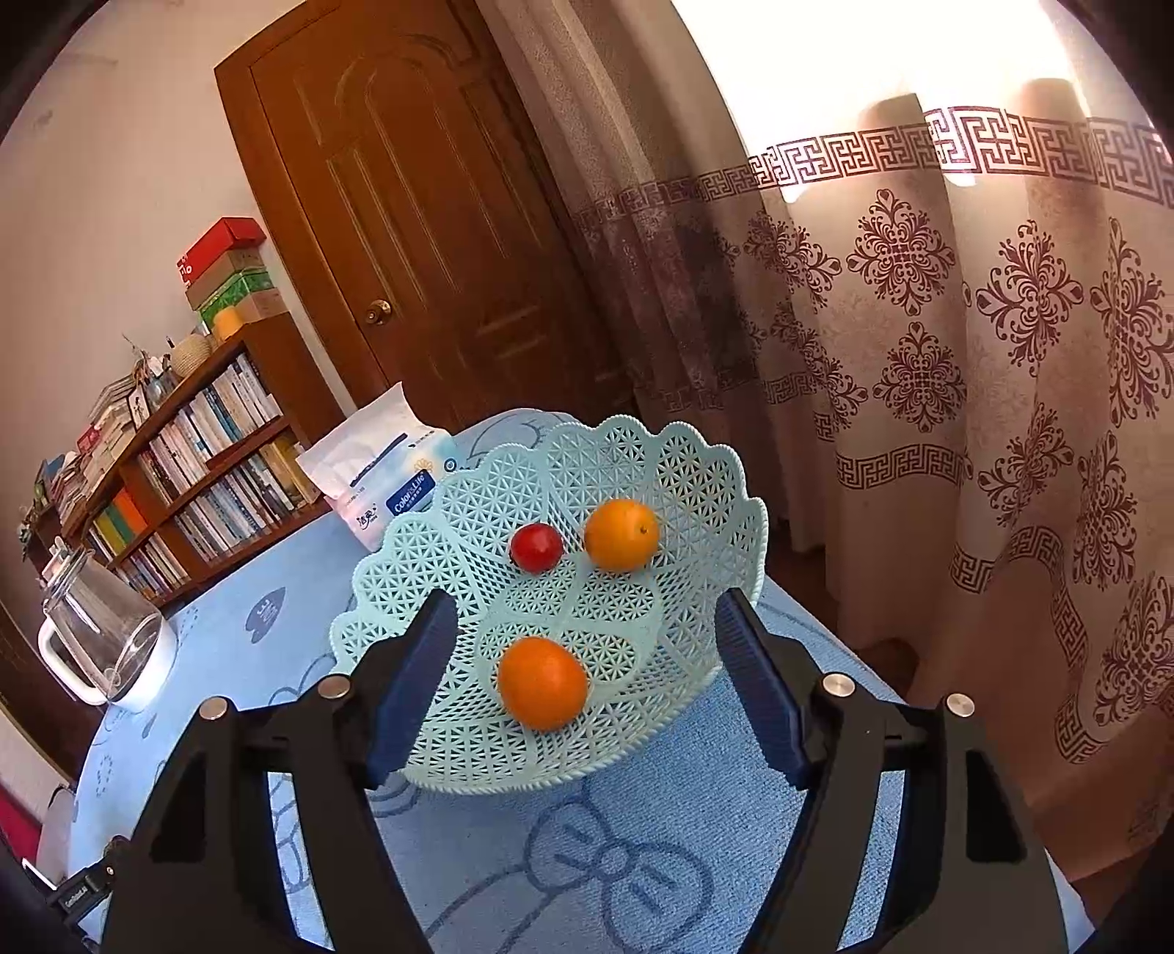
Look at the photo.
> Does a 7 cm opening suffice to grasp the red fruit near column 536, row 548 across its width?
Yes.
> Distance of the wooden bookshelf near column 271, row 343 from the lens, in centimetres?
92.1 cm.
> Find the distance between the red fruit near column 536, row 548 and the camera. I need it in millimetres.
249 mm.
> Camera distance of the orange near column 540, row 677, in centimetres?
15.8 cm.
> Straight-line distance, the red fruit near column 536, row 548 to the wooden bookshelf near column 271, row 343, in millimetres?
1098 mm.
